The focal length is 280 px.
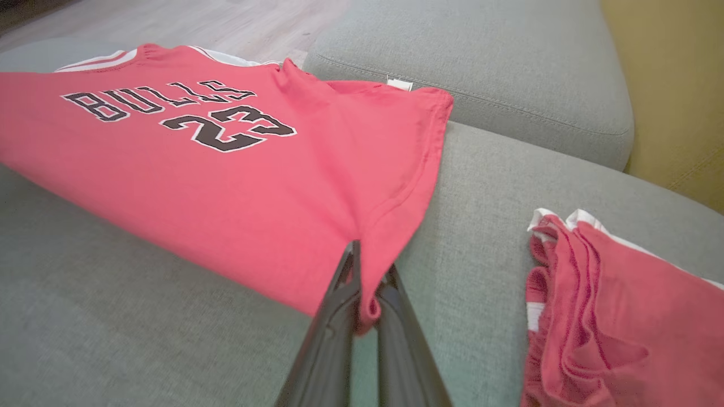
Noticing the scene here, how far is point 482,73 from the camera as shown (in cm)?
41.0

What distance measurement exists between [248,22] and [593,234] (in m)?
1.586

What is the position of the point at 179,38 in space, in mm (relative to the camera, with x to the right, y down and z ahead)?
(-786, -805, 1158)

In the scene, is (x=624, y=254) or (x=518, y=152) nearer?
(x=624, y=254)

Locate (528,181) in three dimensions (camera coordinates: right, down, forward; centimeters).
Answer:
(15.5, -4.2, 25.8)

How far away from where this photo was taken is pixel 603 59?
0.462 meters

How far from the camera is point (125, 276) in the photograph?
179 mm

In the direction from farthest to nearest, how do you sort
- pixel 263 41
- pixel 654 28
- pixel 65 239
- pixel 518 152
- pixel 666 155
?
1. pixel 263 41
2. pixel 654 28
3. pixel 666 155
4. pixel 518 152
5. pixel 65 239

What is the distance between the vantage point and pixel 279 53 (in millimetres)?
1095

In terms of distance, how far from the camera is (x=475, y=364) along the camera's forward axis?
0.162 m

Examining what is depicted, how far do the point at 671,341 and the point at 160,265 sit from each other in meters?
0.304

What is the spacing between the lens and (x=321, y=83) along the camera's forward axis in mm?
303

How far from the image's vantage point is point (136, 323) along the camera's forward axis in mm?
164

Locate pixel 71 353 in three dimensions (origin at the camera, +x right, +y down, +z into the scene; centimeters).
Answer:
(-17.1, 7.5, 15.5)

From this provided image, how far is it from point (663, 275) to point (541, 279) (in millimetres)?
72

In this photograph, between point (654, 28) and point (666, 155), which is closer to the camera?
point (666, 155)

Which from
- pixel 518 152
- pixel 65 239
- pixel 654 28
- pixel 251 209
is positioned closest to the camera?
pixel 251 209

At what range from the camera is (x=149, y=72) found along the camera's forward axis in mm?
290

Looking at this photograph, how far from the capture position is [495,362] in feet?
0.535

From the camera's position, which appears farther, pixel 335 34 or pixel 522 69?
pixel 335 34

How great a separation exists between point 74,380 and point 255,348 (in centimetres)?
10.3

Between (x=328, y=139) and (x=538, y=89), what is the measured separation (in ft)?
1.159

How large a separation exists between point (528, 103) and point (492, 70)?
7.3 centimetres
